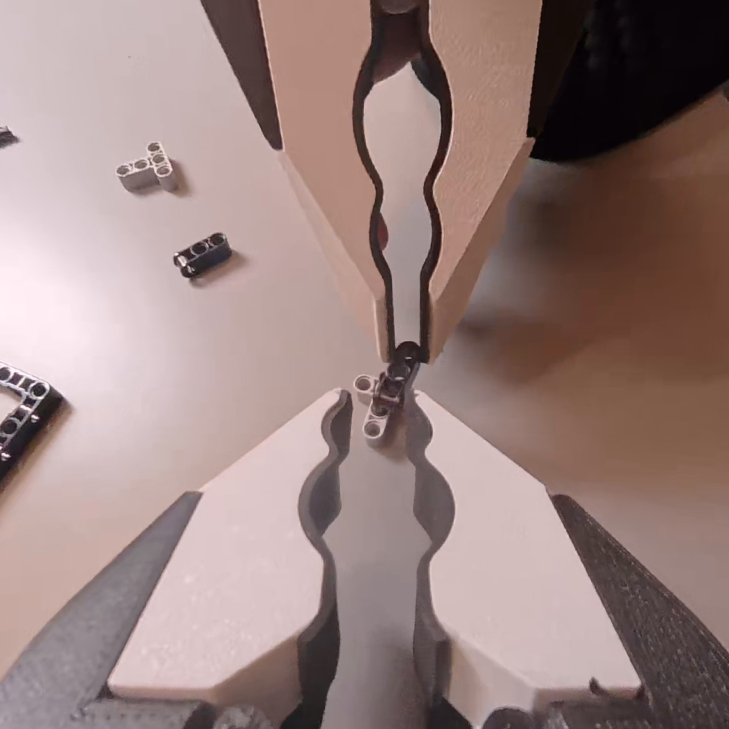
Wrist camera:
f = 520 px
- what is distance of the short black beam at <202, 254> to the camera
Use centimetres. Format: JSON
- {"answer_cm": 22.0}
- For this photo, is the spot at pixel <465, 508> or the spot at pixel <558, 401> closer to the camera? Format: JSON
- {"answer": "spot at pixel <465, 508>"}
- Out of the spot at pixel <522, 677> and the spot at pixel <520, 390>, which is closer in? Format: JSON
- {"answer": "spot at pixel <522, 677>"}
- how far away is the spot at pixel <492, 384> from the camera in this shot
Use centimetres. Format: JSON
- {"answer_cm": 19.1}
